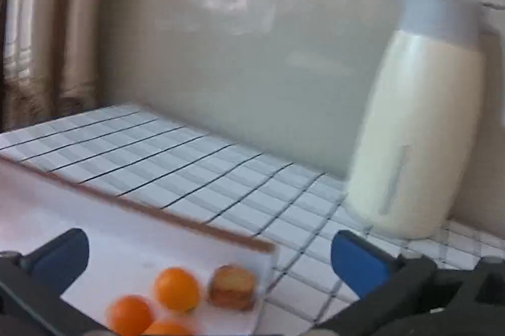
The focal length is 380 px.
- Looking at the brown fruit at [232, 286], how wide is it? I need it in m.
- 0.035 meters
- Please tell me whether the brown fruit at [232, 286] or the cream jug at [417, 124] is farther from the camera.
- the cream jug
